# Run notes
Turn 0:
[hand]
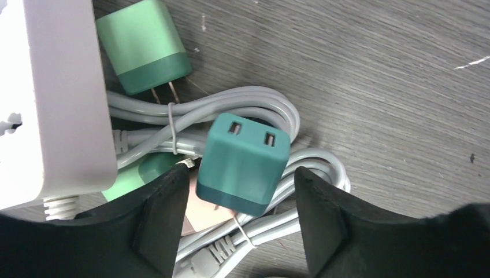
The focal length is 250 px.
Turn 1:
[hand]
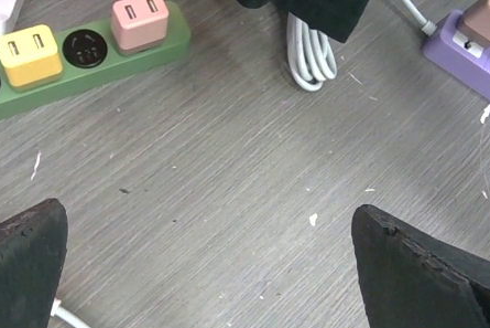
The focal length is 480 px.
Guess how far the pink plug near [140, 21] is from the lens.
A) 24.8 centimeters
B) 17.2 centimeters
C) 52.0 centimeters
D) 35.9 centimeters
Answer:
D
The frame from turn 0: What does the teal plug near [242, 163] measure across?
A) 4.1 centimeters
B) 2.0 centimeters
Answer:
A
